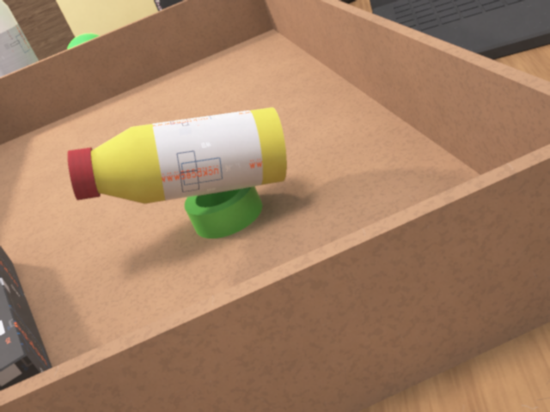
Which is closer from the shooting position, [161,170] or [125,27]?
[161,170]

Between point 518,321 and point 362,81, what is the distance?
287 millimetres

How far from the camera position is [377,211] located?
34.3cm

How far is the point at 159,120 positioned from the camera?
1.999 ft

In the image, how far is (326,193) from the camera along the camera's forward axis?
37.9cm

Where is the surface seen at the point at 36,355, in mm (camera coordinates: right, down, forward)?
(-119, 75, 297)

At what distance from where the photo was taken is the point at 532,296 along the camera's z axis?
23.4 cm

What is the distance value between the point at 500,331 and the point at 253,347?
0.101 meters

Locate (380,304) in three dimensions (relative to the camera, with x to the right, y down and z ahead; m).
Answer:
(0.038, 0.036, 0.216)

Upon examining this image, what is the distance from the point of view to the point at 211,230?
376 millimetres

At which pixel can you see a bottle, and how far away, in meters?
(183, 158), 0.341 meters

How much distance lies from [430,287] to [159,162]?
0.592 feet

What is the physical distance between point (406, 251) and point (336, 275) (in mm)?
26

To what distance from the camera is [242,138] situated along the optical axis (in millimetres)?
348

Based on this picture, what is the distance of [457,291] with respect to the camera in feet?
0.731

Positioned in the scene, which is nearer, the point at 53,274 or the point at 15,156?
the point at 53,274

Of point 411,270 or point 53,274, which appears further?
point 53,274

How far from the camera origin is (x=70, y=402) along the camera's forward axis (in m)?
0.201
